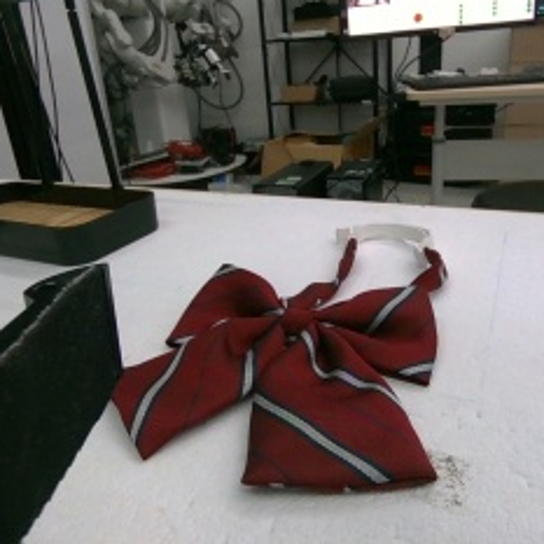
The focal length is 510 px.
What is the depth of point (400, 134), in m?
2.85
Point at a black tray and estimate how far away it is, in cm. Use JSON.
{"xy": [66, 246], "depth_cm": 35.8}
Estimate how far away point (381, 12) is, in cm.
161.8
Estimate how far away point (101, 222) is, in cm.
36.9
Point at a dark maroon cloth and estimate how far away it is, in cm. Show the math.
Pixel: (297, 353)
Edges: (159, 357), (430, 369)
Apparent size = sqrt((430 - 159)^2 + (369 - 357)^2) = 271 px
Real size ≈ 12.1 cm
Distance = focal length * real size / apparent size = 510 * 12.1 / 271 = 22.8 cm
